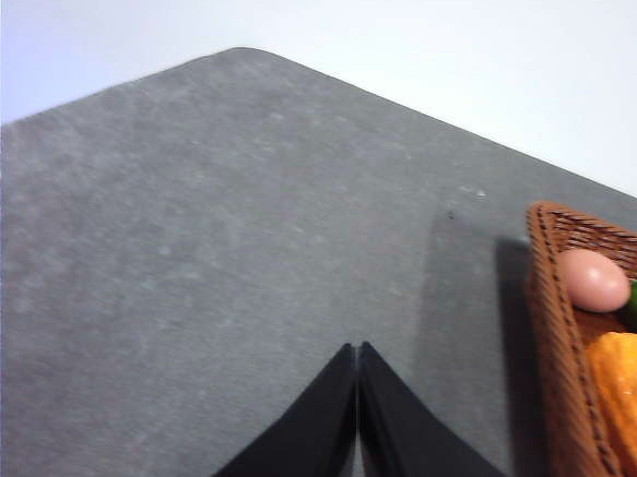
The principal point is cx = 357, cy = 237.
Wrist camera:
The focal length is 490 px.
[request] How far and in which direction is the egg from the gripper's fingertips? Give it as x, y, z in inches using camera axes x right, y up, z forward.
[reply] (6.9, -0.2, 9.7)
